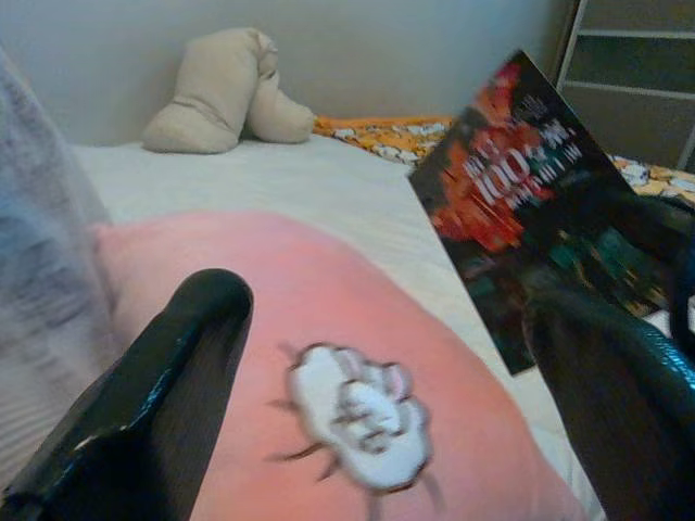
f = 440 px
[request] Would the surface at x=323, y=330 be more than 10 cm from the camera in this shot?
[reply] Yes.
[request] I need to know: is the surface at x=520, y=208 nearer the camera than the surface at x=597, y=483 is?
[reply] No.
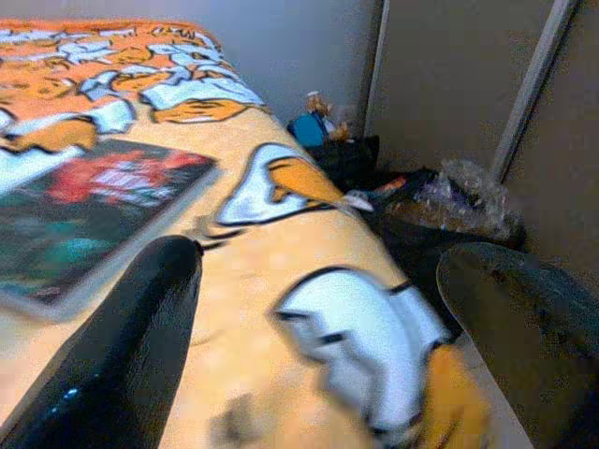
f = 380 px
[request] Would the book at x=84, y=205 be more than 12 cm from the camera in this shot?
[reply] Yes.
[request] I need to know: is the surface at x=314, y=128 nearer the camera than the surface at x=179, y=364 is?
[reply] No.
